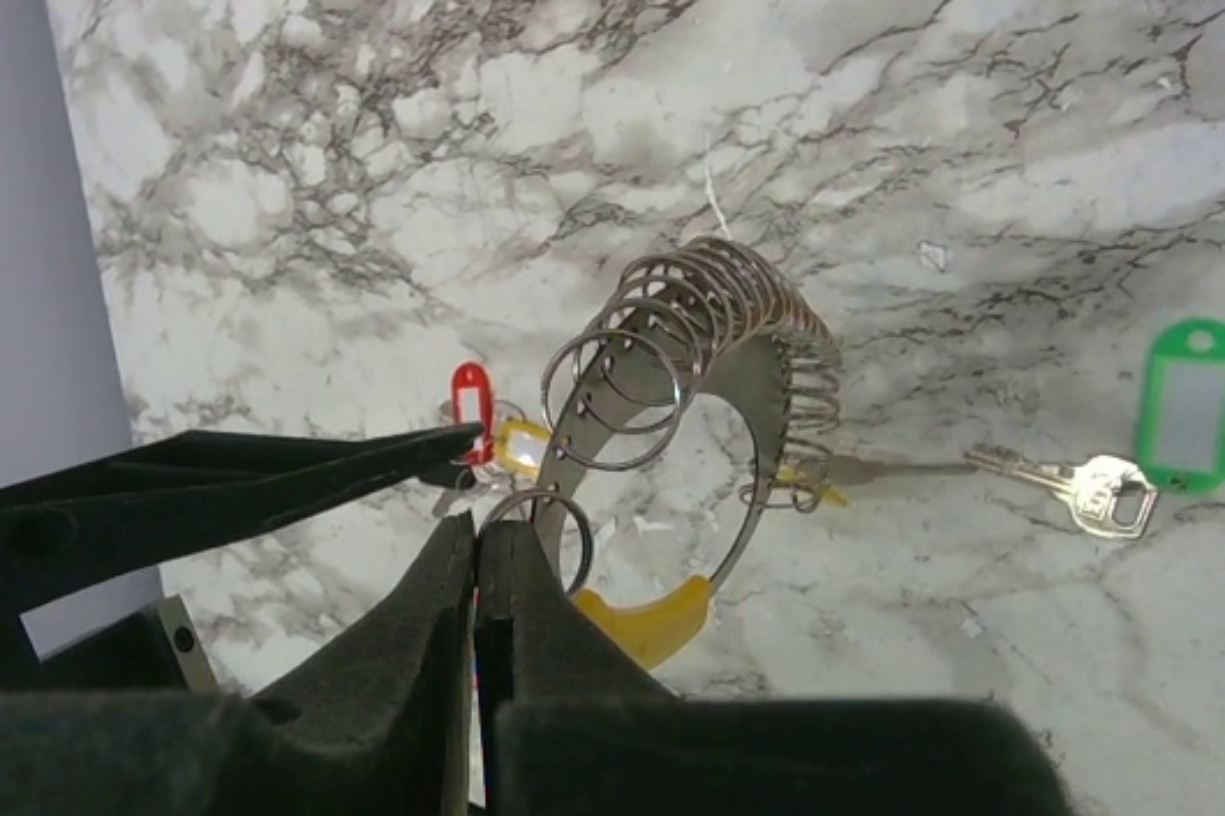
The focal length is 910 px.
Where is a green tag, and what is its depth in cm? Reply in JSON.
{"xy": [1198, 373], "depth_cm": 24.3}
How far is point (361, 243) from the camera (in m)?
0.471
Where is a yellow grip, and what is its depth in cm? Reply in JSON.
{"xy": [657, 627], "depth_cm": 19.8}
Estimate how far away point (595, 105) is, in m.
0.358
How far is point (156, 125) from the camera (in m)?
0.586
